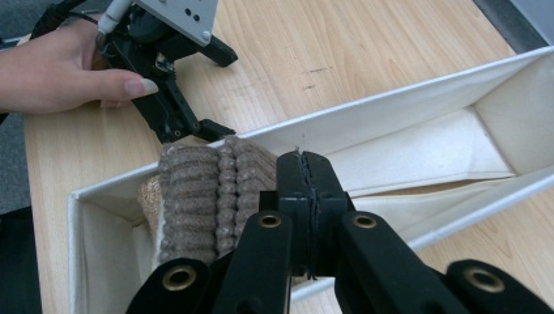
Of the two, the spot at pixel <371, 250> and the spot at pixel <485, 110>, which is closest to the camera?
The spot at pixel <371, 250>
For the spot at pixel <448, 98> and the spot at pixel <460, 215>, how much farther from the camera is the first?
2.8 in
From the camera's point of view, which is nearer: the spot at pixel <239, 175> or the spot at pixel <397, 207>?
The spot at pixel <239, 175>
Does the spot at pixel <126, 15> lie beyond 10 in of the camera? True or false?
False
